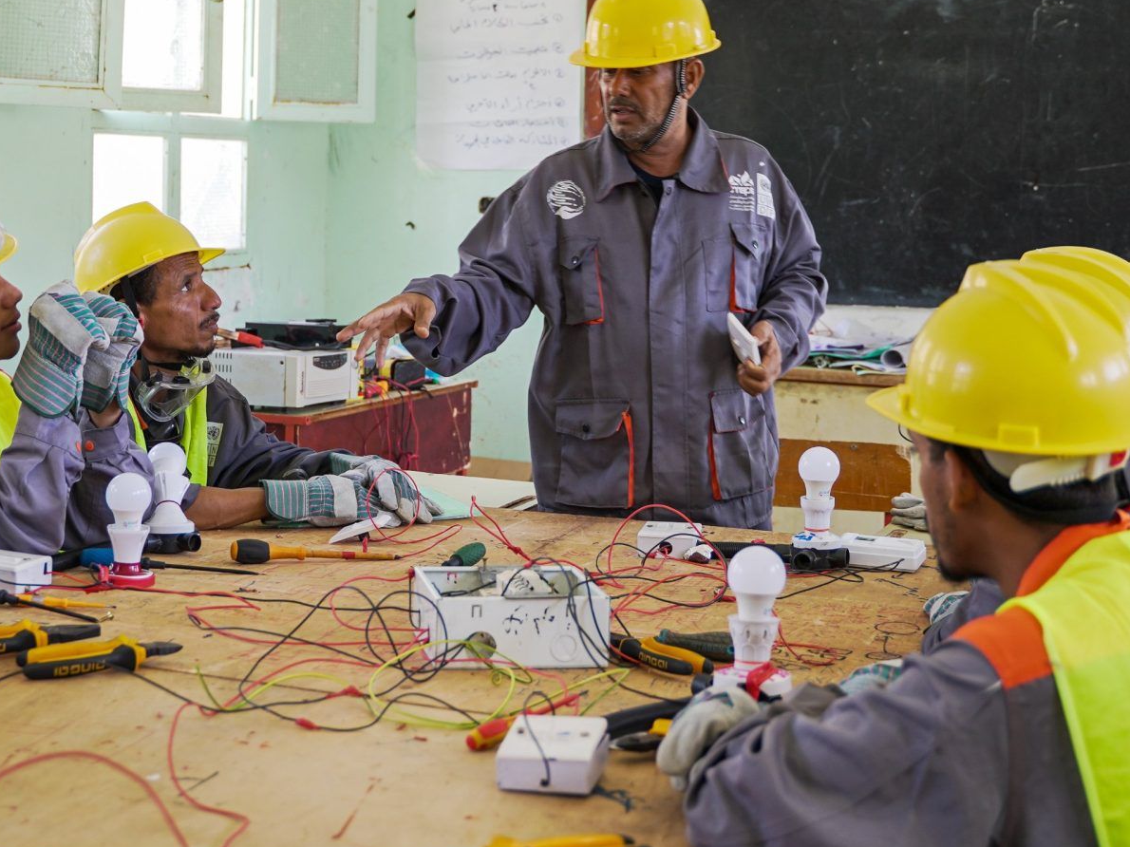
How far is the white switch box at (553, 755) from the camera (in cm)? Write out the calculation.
Edges: (496, 753), (609, 753)
Actual span ≈ 12.9 cm
Span in pixels = 609 - 496 = 113 px
Focal length ≈ 1540 px
Depth = focal length · actual span / span in pixels = 1540 · 12.9 / 113 = 175.8 cm
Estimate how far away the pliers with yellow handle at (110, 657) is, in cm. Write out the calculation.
Edges: (19, 663), (181, 646)
Actual span ≈ 22.9 cm
Span in pixels = √((181 - 19)² + (663 - 646)²) = 163 px
Depth = focal length · actual span / span in pixels = 1540 · 22.9 / 163 = 216.4 cm
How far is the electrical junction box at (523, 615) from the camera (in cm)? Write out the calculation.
Edges: (411, 615), (611, 615)
Actual span ≈ 30.2 cm
Span in pixels = 611 - 411 = 200 px
Depth = focal length · actual span / span in pixels = 1540 · 30.2 / 200 = 232.5 cm
